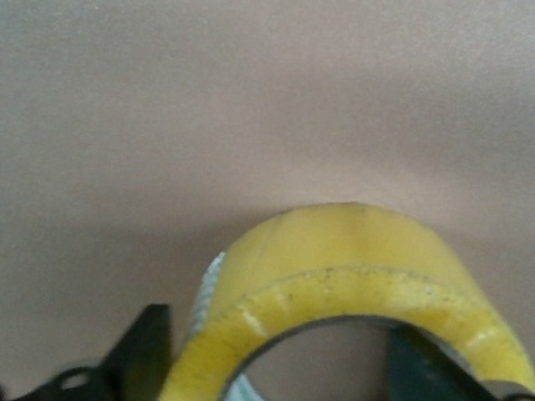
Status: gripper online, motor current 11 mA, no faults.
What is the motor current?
The motor current is 11 mA.
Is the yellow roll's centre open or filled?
The centre of the yellow roll is open.
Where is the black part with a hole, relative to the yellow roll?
next to it, on the left
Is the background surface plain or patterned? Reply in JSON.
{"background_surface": "plain"}
Sideways and up-down adjustment to point the claw at the tape near x=345, y=285? Use cm.
right 1.7 cm, up 3.4 cm
What's the camera's distance to the tape near x=345, y=285? Use cm.
about 12.2 cm
